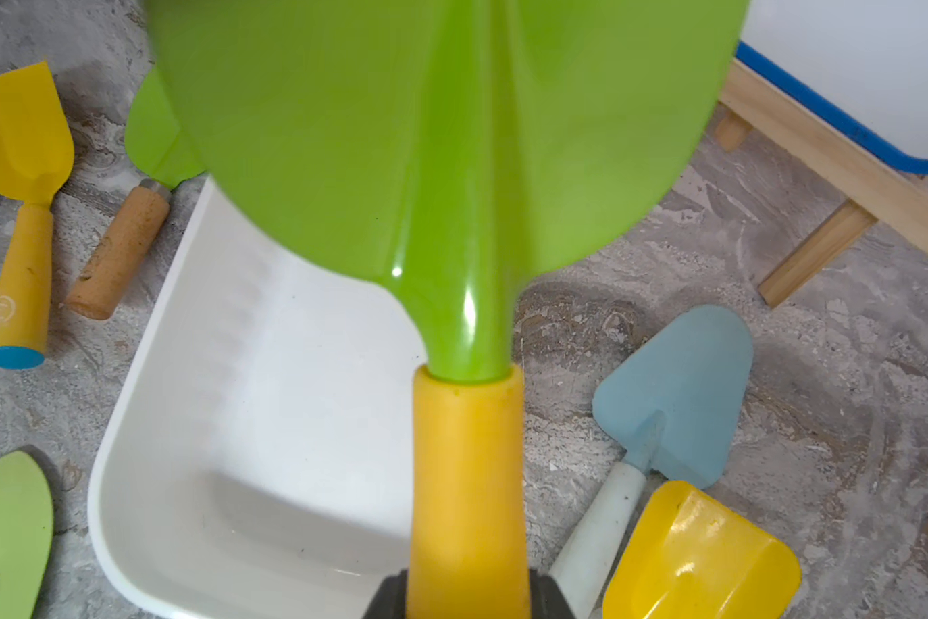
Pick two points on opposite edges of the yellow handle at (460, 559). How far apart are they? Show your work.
Physical size ≈ 1.8 cm
Endpoints: (410, 559), (527, 559)
Size in the image = 527 - 410 = 117 px
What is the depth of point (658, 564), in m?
0.229
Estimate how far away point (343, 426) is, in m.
0.260
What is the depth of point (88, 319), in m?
0.287
